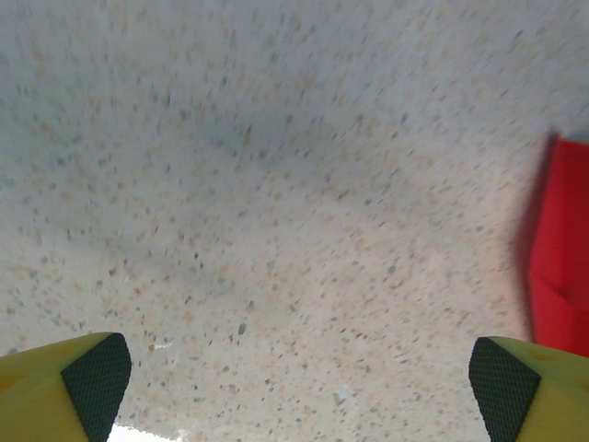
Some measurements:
1. my fingertips and the red paper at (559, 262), less than 100 millimetres apart?
[1] Yes [2] No
[2]
